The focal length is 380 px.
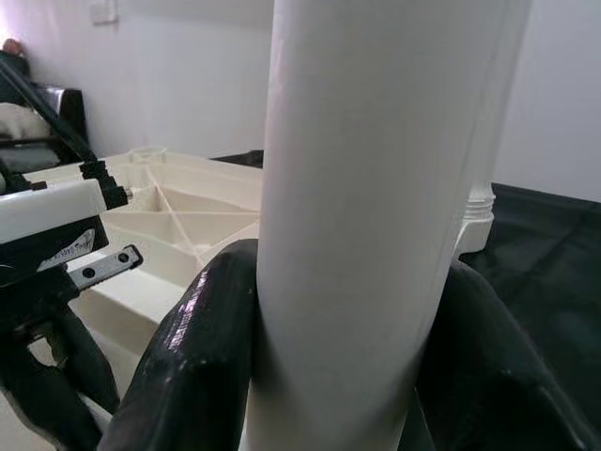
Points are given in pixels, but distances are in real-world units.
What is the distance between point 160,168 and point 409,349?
1.815 ft

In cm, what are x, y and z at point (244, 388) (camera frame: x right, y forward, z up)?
(-0.9, 5.9, -2.6)

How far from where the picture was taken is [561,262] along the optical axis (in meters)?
0.44

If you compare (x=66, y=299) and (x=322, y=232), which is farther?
(x=66, y=299)

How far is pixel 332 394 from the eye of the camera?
0.06 meters

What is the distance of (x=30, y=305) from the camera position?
173 mm

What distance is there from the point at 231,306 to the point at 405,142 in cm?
3.7

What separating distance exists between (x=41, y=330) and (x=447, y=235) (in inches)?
7.99

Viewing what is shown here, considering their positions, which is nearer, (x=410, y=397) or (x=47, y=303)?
(x=410, y=397)

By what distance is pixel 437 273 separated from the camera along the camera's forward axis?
0.06 metres

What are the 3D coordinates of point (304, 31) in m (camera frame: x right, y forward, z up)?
(0.001, 0.054, 0.027)

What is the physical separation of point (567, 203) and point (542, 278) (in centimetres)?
28.0

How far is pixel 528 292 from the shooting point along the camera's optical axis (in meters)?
0.36

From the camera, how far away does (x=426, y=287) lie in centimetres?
6.1

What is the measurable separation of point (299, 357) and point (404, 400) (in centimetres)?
2.3

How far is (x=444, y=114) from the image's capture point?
0.178 ft

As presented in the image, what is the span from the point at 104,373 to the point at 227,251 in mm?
168

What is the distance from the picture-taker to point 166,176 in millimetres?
555

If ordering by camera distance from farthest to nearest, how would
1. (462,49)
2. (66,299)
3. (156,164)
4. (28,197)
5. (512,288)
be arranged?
(156,164) > (512,288) > (66,299) > (28,197) > (462,49)

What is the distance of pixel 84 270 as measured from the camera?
0.664 ft

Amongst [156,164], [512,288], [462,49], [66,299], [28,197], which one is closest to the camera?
[462,49]

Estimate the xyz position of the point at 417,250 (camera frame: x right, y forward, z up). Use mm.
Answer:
(18, 58, -5)

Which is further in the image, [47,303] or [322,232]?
[47,303]
